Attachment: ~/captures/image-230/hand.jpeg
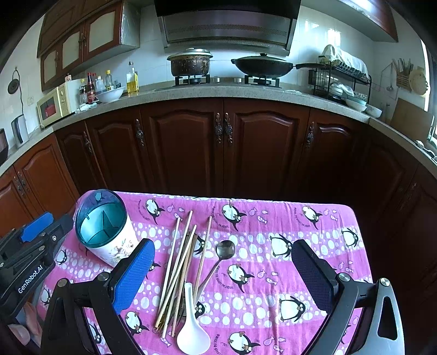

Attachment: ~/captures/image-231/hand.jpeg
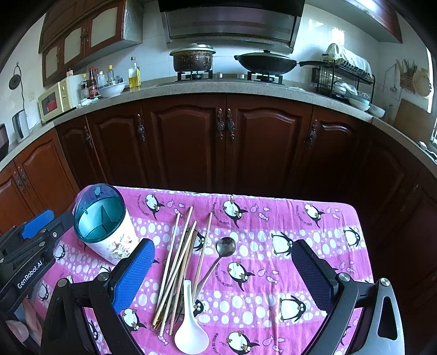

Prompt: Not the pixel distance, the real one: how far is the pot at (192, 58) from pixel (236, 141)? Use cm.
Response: About 50.1 centimetres

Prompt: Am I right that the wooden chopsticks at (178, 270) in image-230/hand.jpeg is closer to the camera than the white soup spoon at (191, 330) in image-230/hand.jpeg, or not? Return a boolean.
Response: False

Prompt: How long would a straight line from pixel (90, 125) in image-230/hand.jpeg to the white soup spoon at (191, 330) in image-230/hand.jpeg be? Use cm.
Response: About 105.0 centimetres

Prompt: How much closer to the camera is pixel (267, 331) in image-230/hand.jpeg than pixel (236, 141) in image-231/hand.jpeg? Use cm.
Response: 55.3 centimetres

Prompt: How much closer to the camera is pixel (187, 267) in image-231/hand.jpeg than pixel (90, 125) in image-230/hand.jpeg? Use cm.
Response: 38.7 centimetres

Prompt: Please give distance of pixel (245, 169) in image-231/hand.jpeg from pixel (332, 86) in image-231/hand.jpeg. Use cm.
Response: About 85.4 centimetres

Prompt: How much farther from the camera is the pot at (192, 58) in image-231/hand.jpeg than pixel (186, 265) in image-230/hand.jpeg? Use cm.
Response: 33.0 centimetres

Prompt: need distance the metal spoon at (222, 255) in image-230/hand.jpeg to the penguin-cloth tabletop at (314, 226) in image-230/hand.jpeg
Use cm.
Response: About 22.4 centimetres

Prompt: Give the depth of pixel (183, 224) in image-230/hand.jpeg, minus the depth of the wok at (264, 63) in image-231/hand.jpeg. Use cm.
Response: -26.0 centimetres

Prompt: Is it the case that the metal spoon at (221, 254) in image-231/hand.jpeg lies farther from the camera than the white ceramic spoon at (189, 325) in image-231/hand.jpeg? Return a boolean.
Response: True

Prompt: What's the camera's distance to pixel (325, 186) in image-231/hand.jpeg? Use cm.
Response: About 87.9 centimetres

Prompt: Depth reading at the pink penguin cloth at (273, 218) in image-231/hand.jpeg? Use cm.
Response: About 36.1 centimetres

